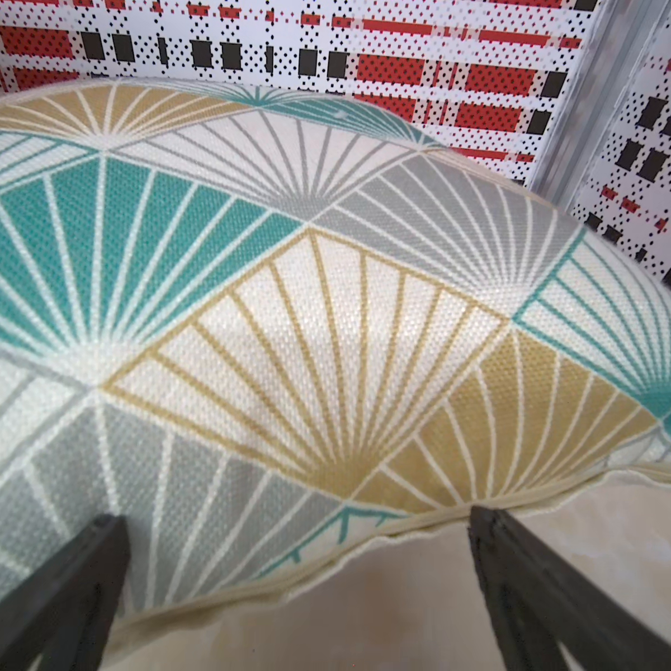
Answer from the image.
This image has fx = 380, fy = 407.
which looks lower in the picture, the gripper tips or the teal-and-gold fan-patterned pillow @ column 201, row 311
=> the gripper tips
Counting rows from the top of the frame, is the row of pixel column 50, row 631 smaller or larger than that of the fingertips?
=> larger
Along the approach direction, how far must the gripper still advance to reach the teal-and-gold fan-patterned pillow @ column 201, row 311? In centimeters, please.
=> 3.1 centimeters
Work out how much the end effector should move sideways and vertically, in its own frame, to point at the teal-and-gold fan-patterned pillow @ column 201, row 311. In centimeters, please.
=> left: 2.7 centimeters / up: 4.6 centimeters
